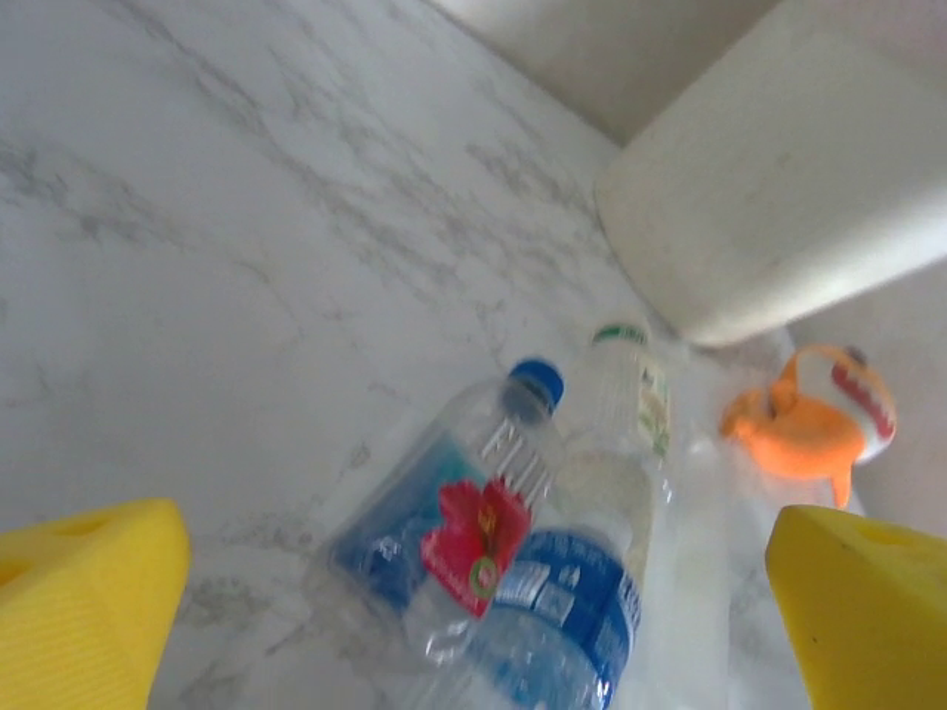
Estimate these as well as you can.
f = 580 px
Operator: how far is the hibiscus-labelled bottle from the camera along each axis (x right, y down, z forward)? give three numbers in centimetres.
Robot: (-1.4, 6.8, 19.7)
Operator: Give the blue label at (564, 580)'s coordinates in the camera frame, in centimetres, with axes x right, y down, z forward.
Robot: (3.6, 8.8, 22.2)
